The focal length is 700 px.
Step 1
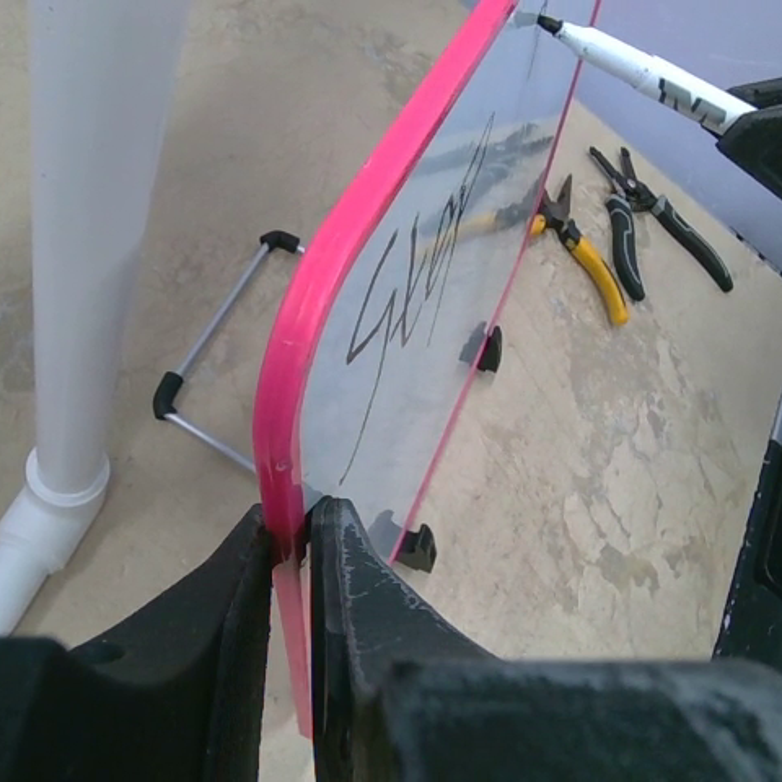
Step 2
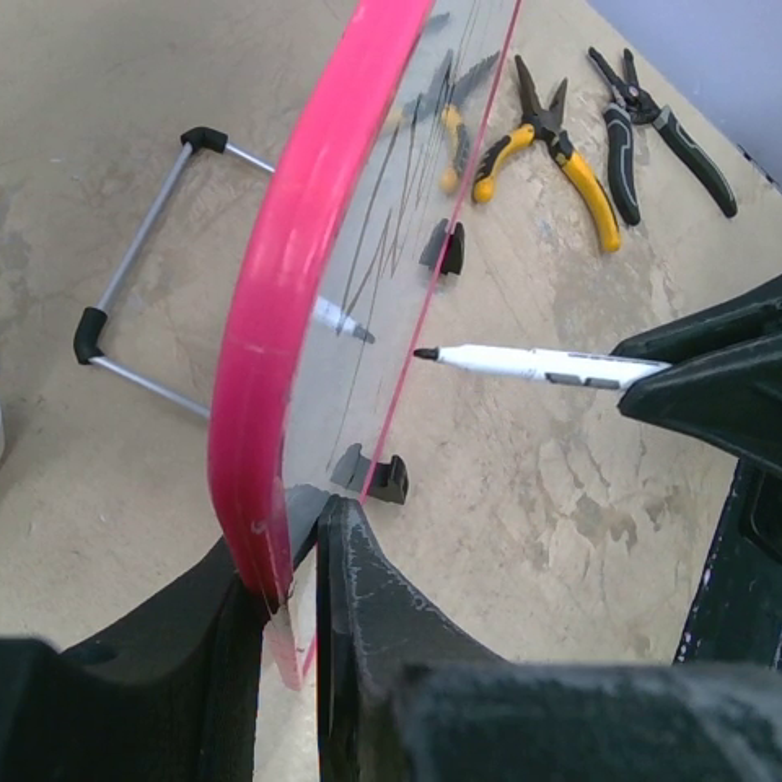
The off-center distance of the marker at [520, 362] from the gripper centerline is 6 cm to the right.
